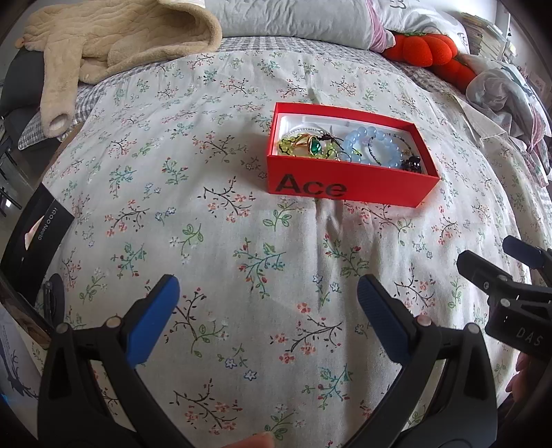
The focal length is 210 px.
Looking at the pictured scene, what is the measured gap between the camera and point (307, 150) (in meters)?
0.192

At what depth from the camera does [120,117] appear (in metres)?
0.330

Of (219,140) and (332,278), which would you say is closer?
(332,278)

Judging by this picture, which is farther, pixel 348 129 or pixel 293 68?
pixel 293 68

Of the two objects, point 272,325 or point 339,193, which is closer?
point 272,325

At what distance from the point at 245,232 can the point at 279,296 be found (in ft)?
0.220

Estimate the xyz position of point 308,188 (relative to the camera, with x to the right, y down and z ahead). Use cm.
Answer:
(4.2, -2.8, 20.8)

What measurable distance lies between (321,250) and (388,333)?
12.4 cm

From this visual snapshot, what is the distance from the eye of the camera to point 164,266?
17.7 centimetres

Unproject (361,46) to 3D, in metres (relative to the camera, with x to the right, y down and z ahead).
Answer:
(0.325, -0.586, 0.494)

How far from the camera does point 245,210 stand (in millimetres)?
208

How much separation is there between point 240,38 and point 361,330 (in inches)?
30.64

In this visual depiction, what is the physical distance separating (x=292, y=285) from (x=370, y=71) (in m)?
0.481

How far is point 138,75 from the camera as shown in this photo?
0.366 meters

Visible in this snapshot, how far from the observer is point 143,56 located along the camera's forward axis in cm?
37.9

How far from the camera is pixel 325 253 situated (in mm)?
190

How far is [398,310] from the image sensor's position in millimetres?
70

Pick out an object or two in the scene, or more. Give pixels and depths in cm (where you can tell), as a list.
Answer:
- green stone [312, 146]: 19.2 cm
- black carton [35, 237]
- cream fleece garment [113, 38]
- red rectangular cardboard box [348, 184]: 19.2 cm
